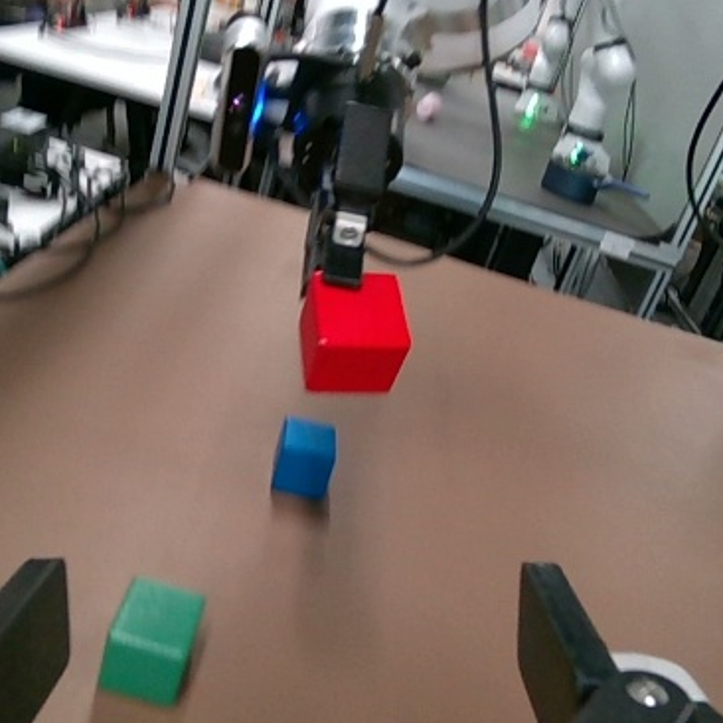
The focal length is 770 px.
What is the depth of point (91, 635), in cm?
51.6
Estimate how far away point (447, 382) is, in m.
1.00
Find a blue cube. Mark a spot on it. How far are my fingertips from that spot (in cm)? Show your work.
Where the fingertips would meet: pixel (297, 576), depth ≈ 16.4 cm
Blue cube: pixel (305, 457), depth ≈ 69.3 cm
Ahead = object depth - fingertip depth = 69.3 - 16.4 = 52.9 cm
Right of the fingertips ≈ -2.7 cm
Down from the fingertips ≈ 9.2 cm
Distance = sqrt(ahead^2 + right^2 + down^2) = sqrt(52.9^2 + (-2.7)^2 + 9.2^2) = 53.8 cm
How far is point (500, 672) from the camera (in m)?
0.58
